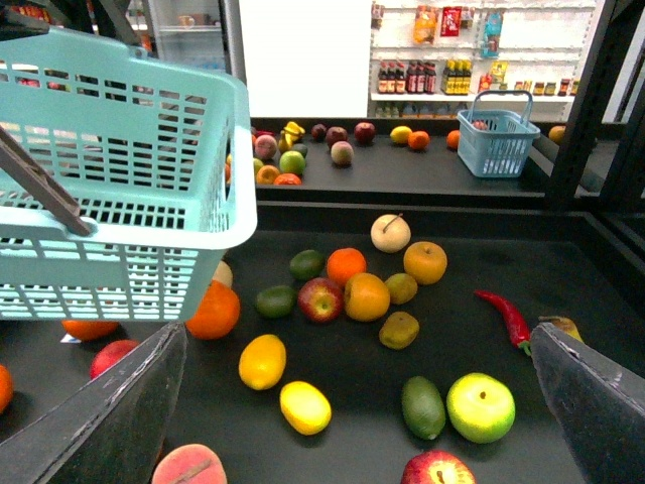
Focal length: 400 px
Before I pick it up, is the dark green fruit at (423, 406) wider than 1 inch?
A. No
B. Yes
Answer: B.
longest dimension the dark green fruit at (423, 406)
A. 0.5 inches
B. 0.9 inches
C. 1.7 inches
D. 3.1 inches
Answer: D.
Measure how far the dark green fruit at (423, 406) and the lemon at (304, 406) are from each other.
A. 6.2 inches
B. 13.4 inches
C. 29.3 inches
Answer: A.
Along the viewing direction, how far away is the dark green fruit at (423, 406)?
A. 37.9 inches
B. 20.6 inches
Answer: B.
